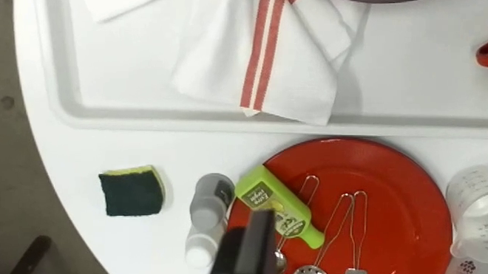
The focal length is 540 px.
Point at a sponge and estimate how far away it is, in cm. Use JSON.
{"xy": [132, 191], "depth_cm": 60.9}
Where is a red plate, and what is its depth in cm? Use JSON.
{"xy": [399, 219], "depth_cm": 60.1}
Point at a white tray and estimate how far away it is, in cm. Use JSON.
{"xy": [155, 123], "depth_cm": 57.0}
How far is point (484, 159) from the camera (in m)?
0.586
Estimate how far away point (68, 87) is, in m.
0.569
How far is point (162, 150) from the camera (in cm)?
59.8
